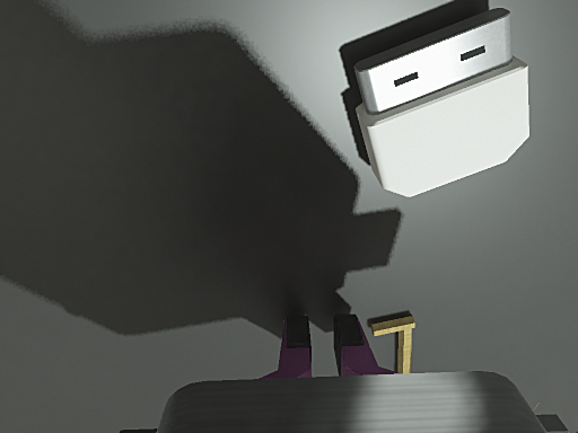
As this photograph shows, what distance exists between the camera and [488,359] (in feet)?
0.63

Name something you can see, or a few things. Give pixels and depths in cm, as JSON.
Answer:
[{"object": "hex key", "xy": [404, 337], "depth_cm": 16.9}, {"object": "plug", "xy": [444, 104], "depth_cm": 10.9}]

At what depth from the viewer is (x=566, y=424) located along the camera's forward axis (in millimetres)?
236

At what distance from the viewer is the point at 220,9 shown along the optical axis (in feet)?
0.33

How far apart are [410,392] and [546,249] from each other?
96 millimetres

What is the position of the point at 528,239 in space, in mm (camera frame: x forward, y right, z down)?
(157, 78, 7)

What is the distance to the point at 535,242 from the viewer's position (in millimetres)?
158

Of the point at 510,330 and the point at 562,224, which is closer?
the point at 562,224

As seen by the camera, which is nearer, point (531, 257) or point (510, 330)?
point (531, 257)

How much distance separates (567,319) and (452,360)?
0.05 m

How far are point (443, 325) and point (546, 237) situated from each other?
4.7 cm

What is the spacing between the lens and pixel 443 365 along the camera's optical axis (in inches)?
7.50

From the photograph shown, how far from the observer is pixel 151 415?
7.05 inches

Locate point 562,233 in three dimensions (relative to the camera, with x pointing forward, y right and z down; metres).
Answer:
(0.158, 0.089, 0.006)

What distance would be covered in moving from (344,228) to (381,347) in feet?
0.20

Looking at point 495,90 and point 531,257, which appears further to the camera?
point 531,257

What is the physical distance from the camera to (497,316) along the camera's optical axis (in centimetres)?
17.7

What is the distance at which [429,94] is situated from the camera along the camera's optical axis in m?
0.11
